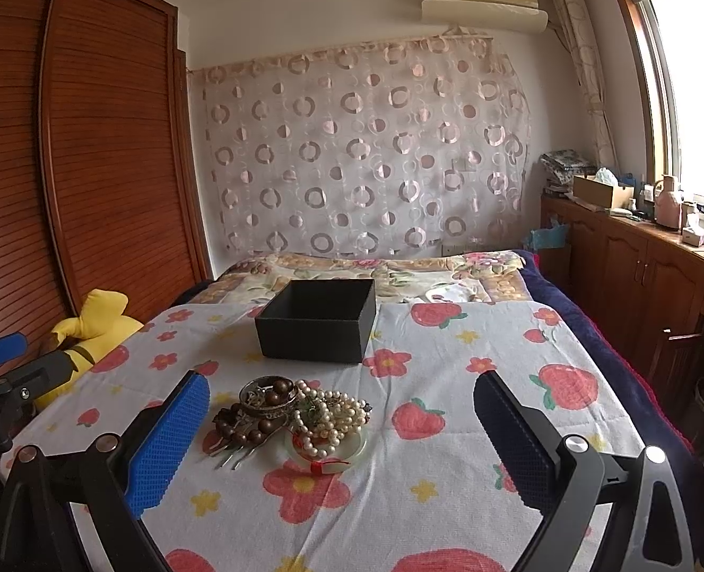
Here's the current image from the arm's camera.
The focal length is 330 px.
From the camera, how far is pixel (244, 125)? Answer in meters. 1.99 m
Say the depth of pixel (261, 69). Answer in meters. 1.83 m
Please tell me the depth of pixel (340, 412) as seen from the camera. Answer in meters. 0.27 m
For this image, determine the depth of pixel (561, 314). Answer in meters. 0.90 m
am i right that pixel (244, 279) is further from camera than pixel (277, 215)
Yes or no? no
